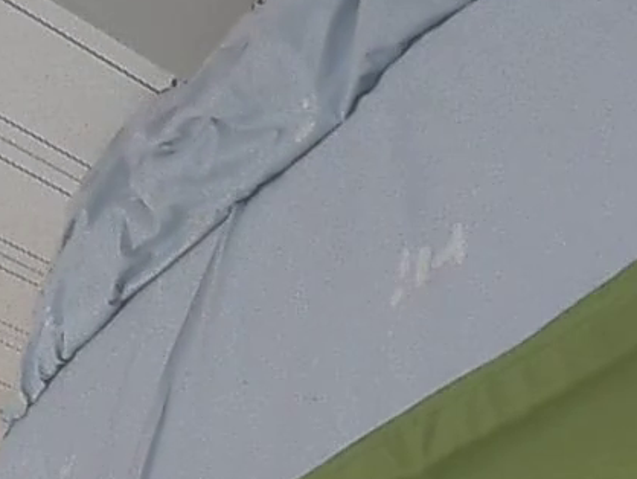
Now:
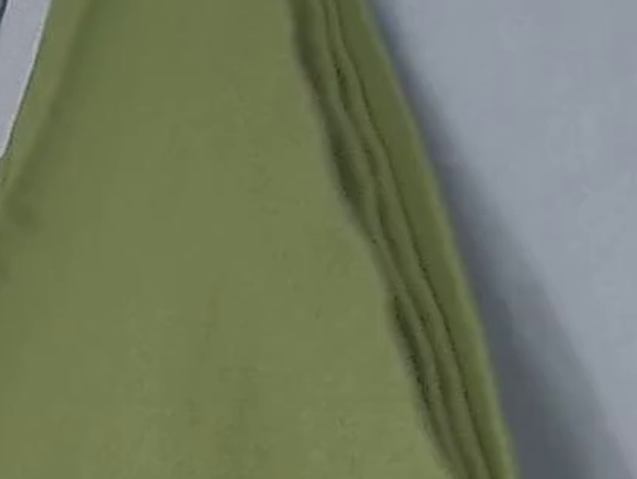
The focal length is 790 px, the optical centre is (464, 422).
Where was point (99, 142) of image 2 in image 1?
[599, 451]
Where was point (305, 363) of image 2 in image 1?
out of view
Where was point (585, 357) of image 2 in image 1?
out of view
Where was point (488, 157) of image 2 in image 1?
out of view
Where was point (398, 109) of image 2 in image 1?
out of view
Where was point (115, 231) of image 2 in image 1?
out of view
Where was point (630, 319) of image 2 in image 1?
out of view
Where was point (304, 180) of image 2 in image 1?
out of view
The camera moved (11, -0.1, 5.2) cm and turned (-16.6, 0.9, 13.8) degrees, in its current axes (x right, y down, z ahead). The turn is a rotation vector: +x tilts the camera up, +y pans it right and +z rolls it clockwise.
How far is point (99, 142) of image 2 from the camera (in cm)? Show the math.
In image 1: (599, 451)
Lens distortion: too large to triangulate
Depth: about 16.3 cm
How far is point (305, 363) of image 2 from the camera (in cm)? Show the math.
In image 1: out of view, so can't triangulate
Depth: about 10.6 cm
